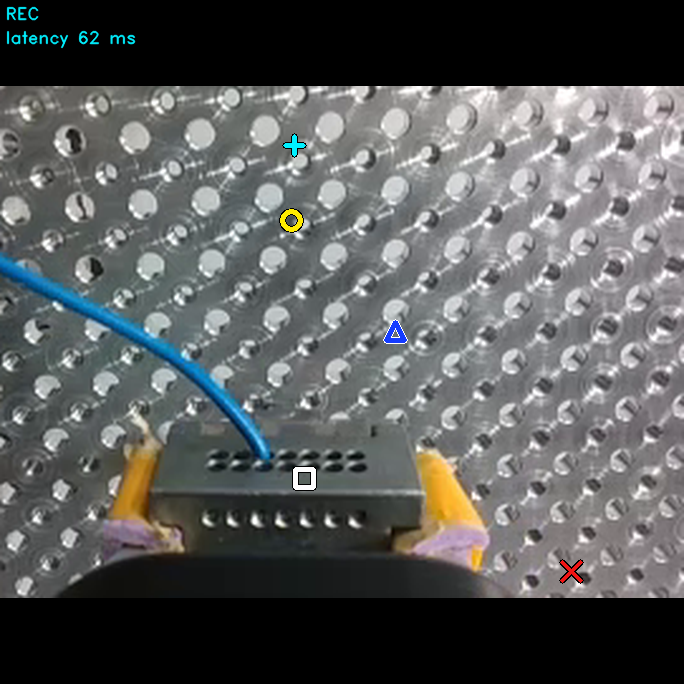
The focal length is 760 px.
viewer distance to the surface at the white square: 15 cm
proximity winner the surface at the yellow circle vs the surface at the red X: The surface at the yellow circle
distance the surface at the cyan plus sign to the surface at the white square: 12 cm
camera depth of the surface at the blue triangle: 26 cm
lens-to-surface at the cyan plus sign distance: 24 cm
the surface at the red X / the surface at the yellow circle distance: 17 cm
